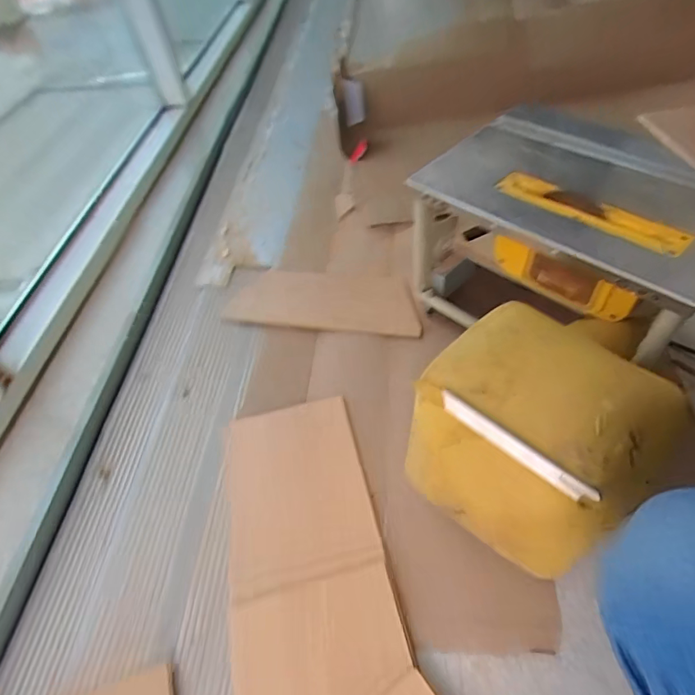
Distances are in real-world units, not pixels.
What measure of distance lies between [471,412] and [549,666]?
13.23 inches

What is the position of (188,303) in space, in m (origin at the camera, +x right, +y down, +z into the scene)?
(-0.319, -0.087, 0.900)

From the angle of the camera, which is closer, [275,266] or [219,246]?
[219,246]

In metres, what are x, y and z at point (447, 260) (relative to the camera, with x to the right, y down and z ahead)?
(0.178, -0.155, 0.801)

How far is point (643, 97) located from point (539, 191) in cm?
102.8

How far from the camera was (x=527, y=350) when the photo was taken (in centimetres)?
48.0

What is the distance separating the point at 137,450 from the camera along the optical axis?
72.3 centimetres

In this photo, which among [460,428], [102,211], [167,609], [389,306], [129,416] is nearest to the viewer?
[460,428]

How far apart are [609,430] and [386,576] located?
0.333 meters

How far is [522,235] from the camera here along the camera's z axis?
570 millimetres

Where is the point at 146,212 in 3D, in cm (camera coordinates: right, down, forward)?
(-56.1, -37.6, 125.0)

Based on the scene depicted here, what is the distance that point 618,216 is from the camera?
0.560m

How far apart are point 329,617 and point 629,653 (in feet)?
1.208

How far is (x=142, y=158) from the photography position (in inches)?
56.61

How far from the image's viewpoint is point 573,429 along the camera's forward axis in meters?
0.423

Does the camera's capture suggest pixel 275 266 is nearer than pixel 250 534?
No

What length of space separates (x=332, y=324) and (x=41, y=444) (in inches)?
21.82

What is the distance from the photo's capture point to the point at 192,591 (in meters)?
0.587

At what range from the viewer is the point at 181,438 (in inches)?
29.14

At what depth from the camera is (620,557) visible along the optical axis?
0.952ft

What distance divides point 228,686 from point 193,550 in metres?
0.169

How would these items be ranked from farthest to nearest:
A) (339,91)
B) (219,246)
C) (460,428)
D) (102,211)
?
(102,211) → (339,91) → (219,246) → (460,428)

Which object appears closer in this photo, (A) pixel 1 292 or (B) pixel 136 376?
(B) pixel 136 376
